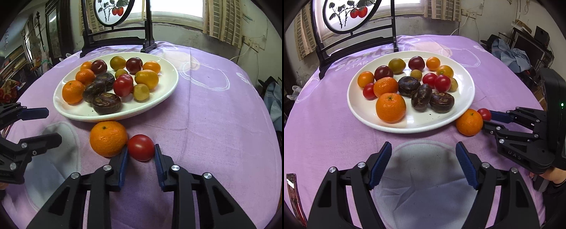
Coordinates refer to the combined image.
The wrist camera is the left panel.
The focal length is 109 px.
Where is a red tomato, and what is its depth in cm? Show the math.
Location: (141, 146)
Edge pixels: (127, 148), (154, 148)
Apparent span = 154 - 127 = 27 px
Actual span ~ 2.8 cm
Depth = focal length * actual span / apparent span = 109 * 2.8 / 27 = 11.3 cm
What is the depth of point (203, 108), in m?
0.162
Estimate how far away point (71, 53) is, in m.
1.131
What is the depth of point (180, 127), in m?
0.143
